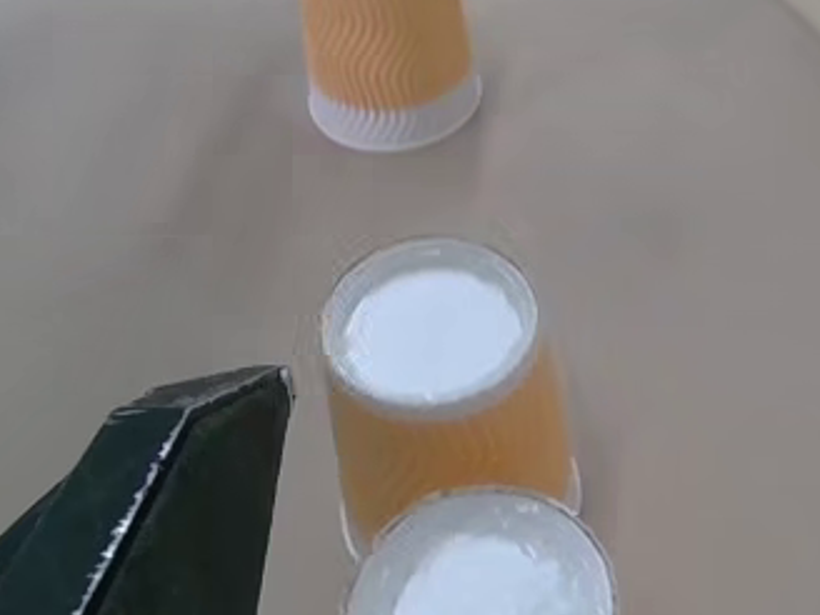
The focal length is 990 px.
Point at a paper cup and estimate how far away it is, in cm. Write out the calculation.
Location: (396, 86)
Edge pixels: (304, 17), (458, 1)
Apparent size = sqrt((458 - 304)^2 + (17 - 1)^2) = 155 px
Actual size ≈ 5.7 cm
Distance = focal length * actual size / apparent size = 990 * 5.7 / 155 = 36.4 cm
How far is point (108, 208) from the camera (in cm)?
37.3
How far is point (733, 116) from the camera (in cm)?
40.0
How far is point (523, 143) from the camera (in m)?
0.392
